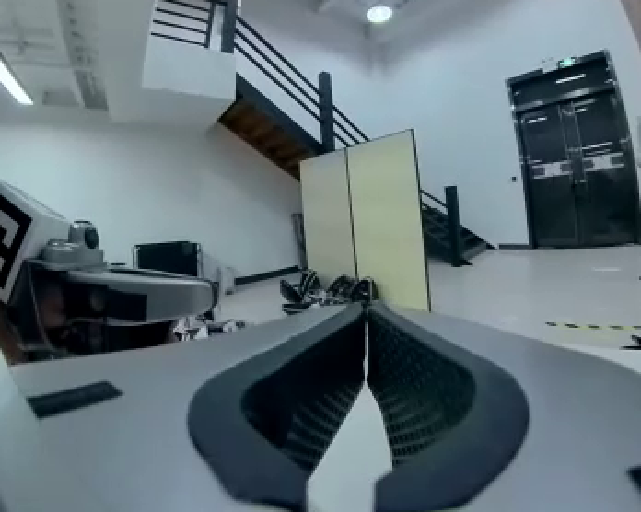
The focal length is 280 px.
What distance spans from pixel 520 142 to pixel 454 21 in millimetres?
3067

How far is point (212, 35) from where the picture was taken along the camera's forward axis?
2775 mm

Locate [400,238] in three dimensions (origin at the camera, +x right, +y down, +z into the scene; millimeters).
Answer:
(761, -149, 2602)

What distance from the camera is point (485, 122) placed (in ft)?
13.906

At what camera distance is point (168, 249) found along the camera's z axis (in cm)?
363.1

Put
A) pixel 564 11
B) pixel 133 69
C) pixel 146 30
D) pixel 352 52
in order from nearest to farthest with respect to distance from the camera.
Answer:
pixel 146 30
pixel 133 69
pixel 564 11
pixel 352 52

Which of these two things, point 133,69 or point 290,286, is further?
point 290,286

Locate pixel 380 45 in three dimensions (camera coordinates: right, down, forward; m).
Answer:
(1.387, -5.257, 5.503)

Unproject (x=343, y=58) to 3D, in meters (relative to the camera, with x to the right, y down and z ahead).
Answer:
(0.389, -4.351, 5.097)

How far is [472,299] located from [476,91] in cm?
408.8

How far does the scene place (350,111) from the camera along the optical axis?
5285 millimetres

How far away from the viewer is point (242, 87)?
10.274 feet

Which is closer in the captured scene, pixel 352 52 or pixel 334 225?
pixel 334 225

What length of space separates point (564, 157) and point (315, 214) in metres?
4.267

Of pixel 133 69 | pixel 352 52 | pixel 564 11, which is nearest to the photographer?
pixel 133 69

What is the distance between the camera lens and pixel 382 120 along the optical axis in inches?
229.26

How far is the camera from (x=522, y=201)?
415.5 centimetres

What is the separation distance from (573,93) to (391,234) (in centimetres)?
416.9

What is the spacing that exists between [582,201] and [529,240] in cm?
117.9

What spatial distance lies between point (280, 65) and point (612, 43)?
19.213 ft

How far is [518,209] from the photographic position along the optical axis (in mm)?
4241

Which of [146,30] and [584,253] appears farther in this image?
[584,253]

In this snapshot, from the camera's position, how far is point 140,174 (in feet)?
12.013
